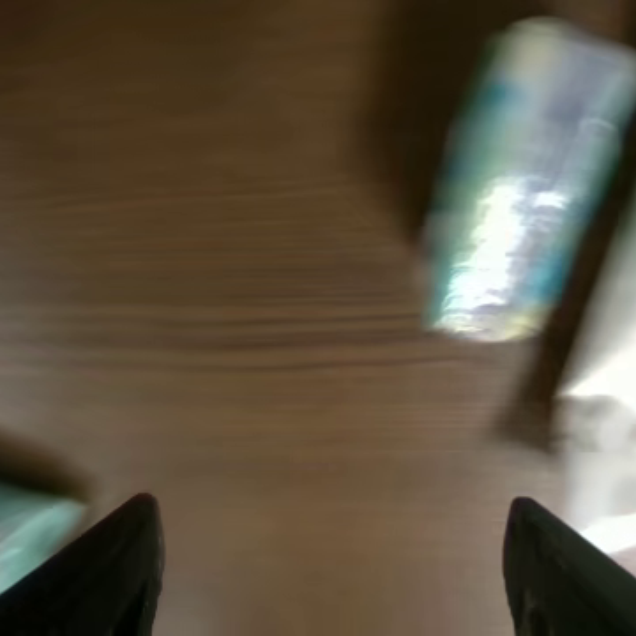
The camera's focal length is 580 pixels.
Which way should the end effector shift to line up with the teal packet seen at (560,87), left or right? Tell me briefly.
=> My answer: right.
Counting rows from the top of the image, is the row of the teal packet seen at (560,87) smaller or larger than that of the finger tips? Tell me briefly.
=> The row number is smaller for the teal packet seen at (560,87).
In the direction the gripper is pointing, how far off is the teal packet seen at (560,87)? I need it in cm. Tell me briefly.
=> About 8.6 centimetres.
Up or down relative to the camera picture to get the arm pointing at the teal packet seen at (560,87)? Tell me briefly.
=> Looks like up.
